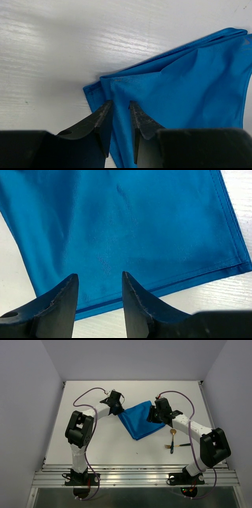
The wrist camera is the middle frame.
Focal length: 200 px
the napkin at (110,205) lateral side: right
